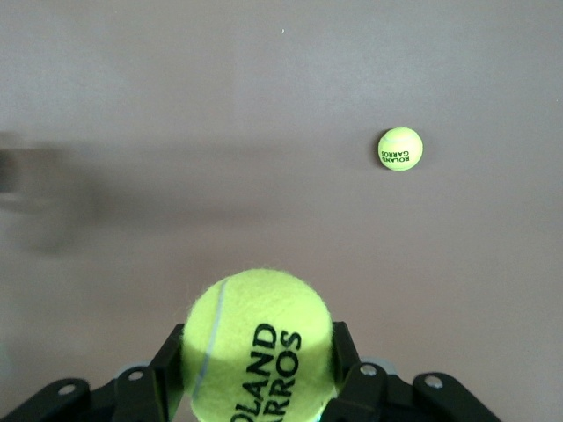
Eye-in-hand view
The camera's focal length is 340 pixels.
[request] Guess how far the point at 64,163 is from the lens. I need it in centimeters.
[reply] 60.4 centimeters.
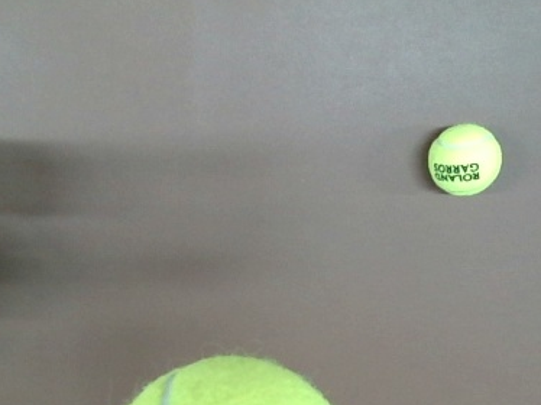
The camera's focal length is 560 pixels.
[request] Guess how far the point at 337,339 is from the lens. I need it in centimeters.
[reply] 62.7 centimeters.
